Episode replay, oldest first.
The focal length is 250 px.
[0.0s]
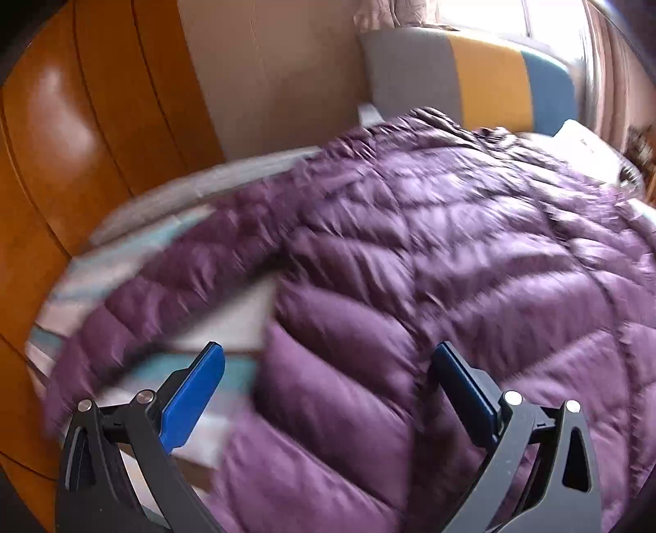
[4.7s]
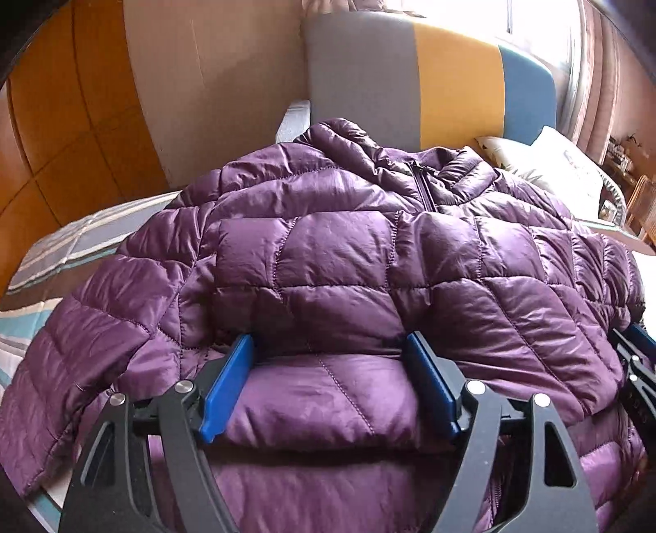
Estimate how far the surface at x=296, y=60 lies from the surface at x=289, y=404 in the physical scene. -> 121.3 cm
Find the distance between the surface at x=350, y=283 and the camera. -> 11.8 cm
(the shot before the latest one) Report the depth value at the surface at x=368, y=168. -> 24.2 cm
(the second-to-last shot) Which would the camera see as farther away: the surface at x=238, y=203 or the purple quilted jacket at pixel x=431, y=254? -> The surface at x=238, y=203
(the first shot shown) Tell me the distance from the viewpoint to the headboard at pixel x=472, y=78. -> 66.7 cm
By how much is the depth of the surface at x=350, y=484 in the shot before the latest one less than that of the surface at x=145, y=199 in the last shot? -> 19.4 cm
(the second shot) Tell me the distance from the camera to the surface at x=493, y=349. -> 9.5 cm
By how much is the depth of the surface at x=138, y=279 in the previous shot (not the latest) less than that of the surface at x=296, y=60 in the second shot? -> 58.5 cm
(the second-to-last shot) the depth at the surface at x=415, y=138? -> 27.1 cm
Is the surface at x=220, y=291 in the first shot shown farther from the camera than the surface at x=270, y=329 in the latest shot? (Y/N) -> Y
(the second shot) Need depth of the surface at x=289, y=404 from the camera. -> 8.5 cm
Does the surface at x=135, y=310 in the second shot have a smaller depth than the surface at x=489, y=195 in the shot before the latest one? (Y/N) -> Y
